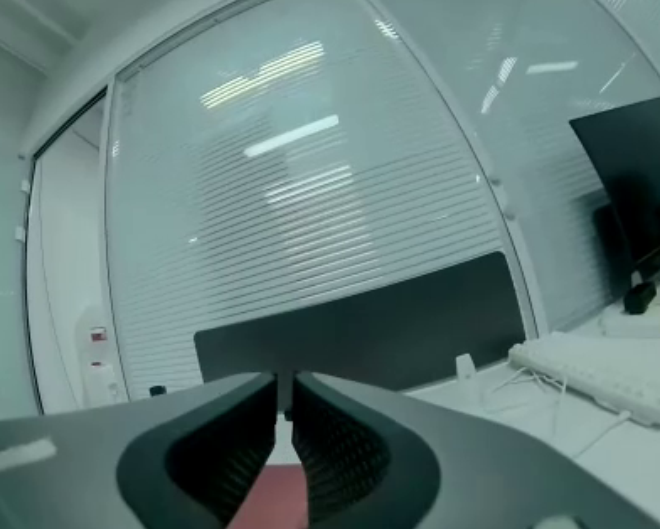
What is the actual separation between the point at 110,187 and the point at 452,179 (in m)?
1.191

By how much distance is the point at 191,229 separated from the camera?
0.689 meters

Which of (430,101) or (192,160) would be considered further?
(192,160)

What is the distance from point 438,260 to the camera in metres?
0.594

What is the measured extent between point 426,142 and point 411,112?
0.336 feet

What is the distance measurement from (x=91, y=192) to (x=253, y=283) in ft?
6.058

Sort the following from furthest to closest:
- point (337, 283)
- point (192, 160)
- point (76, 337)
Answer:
point (76, 337) > point (192, 160) > point (337, 283)

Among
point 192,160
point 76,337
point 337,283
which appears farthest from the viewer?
point 76,337

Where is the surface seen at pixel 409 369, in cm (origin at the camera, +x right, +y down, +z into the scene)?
(17.8, 22.9, 54.1)

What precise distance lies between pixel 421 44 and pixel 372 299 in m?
0.796

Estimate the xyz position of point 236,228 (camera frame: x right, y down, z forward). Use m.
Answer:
(-0.257, -0.100, 0.668)

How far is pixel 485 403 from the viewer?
1.300 feet

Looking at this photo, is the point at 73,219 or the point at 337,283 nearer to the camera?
the point at 337,283

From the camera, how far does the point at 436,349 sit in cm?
53.7

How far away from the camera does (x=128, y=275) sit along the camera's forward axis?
70.8 centimetres

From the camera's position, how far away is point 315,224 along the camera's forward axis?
0.639 m

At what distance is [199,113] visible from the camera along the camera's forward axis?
73.0 centimetres

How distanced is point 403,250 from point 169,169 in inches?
30.70

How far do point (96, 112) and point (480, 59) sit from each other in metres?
1.827

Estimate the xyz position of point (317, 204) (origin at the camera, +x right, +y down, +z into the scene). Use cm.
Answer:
(-3.1, -15.3, 64.4)

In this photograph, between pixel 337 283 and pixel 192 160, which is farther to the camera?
pixel 192 160

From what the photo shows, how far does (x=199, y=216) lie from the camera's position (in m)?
0.688

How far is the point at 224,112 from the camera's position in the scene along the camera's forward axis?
0.715 meters
